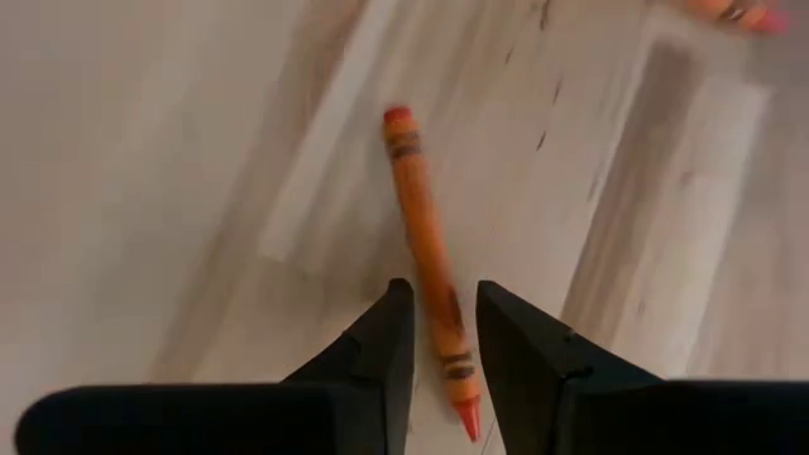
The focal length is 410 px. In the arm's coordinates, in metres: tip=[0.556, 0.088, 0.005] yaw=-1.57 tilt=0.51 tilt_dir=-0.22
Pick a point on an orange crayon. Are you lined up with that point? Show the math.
Orange crayon: at (429, 254)
Where the gripper would land: (452, 296)
Gap right in the picture: about -0.006 m
Gap up in the picture: about 0.011 m
Picture right, in the arm's axes = (cos(yaw), sin(yaw)) = (cos(-1.57), sin(-1.57)) = (0.001, -1.000)
Picture up, in the arm's axes = (-sin(yaw), cos(yaw)) = (1.000, 0.001)
Move = gap right * picture right + gap up * picture up = -0.006 * (0.001, -1.000) + 0.011 * (1.000, 0.001) = (0.011, 0.006) m
Target = tip + move = (0.556, 0.088) + (0.011, 0.006) = (0.567, 0.094) m
Distance to move = sqrt(0.011^2 + 0.006^2) = 0.013 m
Lined up (within 0.02 m)? 0.013 < 0.02, so yes
